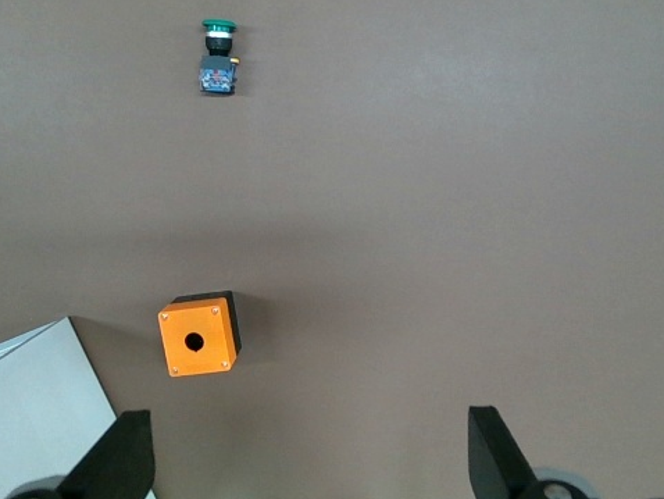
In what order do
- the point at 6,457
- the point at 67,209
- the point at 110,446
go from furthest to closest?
the point at 67,209 > the point at 6,457 > the point at 110,446

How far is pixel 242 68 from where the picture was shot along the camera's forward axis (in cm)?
61.5

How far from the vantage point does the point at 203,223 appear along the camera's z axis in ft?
2.149

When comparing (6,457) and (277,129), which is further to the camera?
(277,129)

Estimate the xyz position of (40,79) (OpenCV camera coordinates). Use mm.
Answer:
(-344, -201, 630)

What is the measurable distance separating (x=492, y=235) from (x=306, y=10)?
13.35 inches

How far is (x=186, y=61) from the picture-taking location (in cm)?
61.7

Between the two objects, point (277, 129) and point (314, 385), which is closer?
point (277, 129)

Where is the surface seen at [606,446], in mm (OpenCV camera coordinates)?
(350, 251, 684)

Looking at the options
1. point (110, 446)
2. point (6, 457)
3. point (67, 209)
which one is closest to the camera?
point (110, 446)

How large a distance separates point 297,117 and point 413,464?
0.464 metres

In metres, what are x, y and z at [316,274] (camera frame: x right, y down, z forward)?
(-0.019, 0.030, 0.660)

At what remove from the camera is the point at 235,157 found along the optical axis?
637 mm

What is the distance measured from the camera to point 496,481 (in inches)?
4.84

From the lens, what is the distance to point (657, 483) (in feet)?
2.264

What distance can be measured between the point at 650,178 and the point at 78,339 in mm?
722

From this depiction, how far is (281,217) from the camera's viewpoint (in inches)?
25.52

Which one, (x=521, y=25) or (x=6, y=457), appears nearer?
(x=6, y=457)

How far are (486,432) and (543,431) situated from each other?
626 mm

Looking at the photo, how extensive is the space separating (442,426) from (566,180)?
342mm

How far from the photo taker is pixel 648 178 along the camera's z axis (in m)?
0.611

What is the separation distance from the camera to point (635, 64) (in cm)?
58.5

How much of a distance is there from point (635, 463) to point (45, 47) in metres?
0.888
